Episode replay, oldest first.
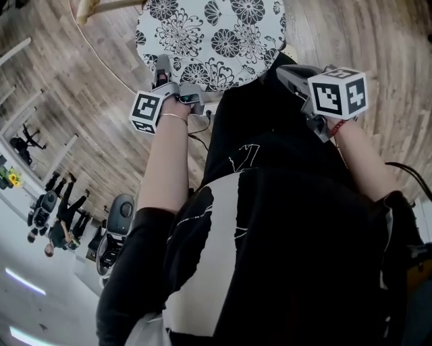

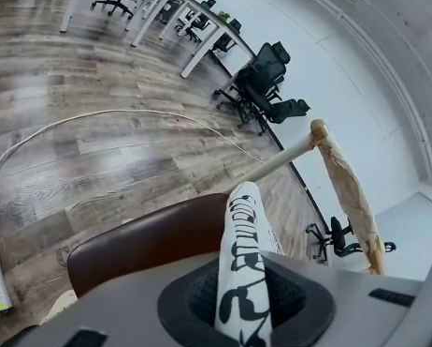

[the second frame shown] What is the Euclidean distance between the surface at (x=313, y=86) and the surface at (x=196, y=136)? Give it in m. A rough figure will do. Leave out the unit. 2.7
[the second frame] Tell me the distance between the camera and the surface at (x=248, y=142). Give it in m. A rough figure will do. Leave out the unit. 1.8
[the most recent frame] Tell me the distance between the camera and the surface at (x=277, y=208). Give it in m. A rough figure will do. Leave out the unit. 1.4
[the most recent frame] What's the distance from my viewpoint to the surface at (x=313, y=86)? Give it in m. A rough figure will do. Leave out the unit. 2.1
